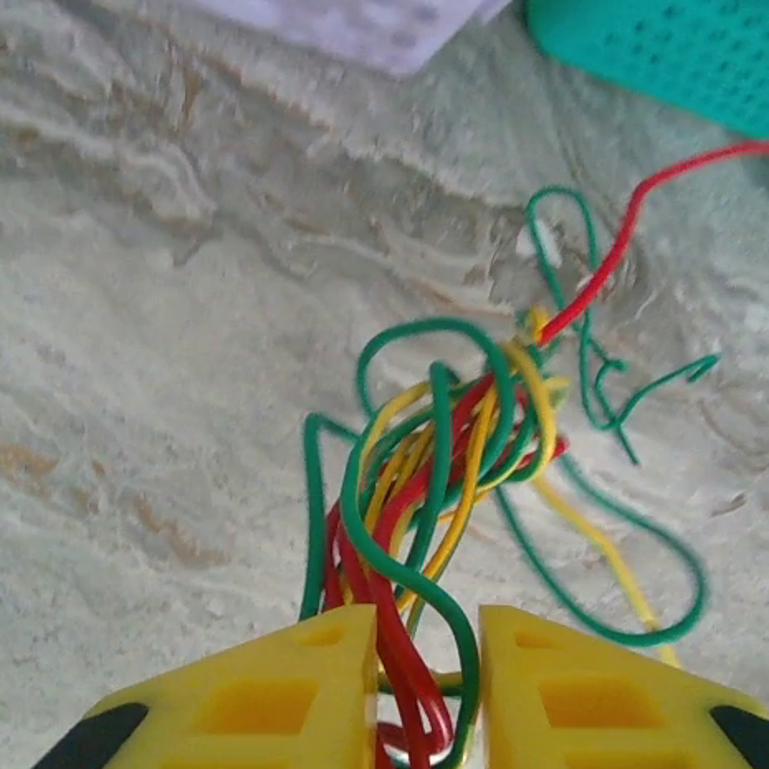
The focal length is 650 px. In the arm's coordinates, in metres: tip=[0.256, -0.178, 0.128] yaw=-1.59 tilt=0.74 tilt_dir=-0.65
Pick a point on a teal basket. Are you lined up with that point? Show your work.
Teal basket: at (764, 66)
Where the gripper would land if lowered vertically: (247, 558)
Gap right in the picture ≈ 0.167 m
Gap up in the picture ≈ 0.172 m
Picture right, in the arm's axes = (cos(yaw), sin(yaw)) = (cos(-1.59), sin(-1.59)) = (-0.019, -1.000)
Picture up, in the arm's axes = (-sin(yaw), cos(yaw)) = (1.000, -0.019)
Move = gap right × picture right + gap up × picture up = 0.167 × (-0.019, -1.000) + 0.172 × (1.000, -0.019) = (0.169, -0.170) m
Target = tip + move = (0.256, -0.178) + (0.169, -0.170) = (0.425, -0.348) m
Distance to move = √(0.169² + (-0.170)²) = 0.240 m
Lined up (within 0.02 m)? 0.240 ≥ 0.02, so no
